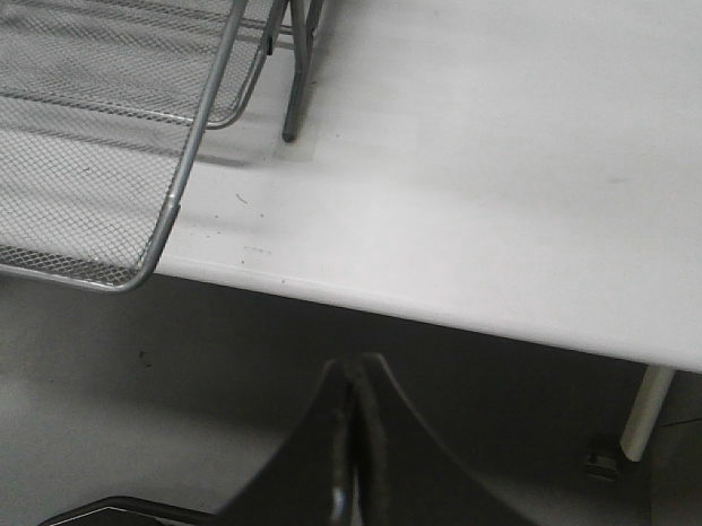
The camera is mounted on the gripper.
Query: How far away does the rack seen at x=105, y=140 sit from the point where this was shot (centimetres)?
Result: 42.3cm, roughly.
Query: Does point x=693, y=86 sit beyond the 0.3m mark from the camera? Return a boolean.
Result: True
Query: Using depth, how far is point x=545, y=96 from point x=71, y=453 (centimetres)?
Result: Roughly 106.7cm.
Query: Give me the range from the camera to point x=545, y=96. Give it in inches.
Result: Maybe 17.1in.
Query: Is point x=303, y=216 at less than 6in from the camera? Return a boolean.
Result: False
